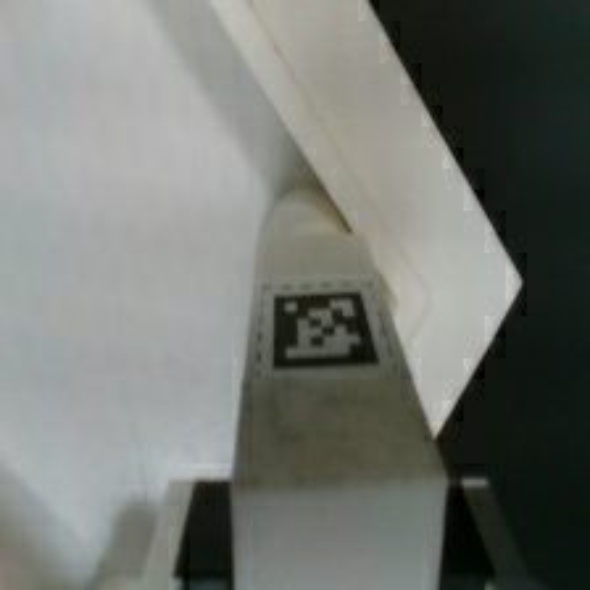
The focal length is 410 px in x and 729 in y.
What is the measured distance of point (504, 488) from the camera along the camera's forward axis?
175 mm

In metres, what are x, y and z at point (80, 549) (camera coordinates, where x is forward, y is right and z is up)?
(0.165, -0.086, -0.057)

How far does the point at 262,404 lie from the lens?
0.220 ft

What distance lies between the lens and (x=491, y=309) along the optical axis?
0.130 m

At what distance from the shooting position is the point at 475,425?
0.168m

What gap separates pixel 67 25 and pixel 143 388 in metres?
0.072

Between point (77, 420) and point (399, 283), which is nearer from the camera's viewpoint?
point (399, 283)

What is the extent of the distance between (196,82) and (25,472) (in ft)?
0.346

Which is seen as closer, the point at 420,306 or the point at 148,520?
the point at 420,306

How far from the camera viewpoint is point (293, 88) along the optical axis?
0.369 feet

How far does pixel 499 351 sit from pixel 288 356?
0.390 ft

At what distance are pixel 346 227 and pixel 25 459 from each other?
0.423ft

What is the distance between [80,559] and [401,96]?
0.155 meters

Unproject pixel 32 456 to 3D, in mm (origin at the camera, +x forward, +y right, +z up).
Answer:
(155, -99, -35)

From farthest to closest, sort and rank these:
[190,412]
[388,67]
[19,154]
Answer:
[190,412]
[19,154]
[388,67]

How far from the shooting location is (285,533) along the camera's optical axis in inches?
2.30

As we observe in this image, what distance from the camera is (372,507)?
0.058m

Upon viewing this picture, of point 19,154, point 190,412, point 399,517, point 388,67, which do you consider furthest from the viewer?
point 190,412

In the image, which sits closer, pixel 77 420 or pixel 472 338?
pixel 472 338

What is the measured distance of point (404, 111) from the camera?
0.116 m

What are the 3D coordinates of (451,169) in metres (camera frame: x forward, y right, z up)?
(0.120, 0.044, 0.020)

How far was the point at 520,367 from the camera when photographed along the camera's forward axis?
0.165 m
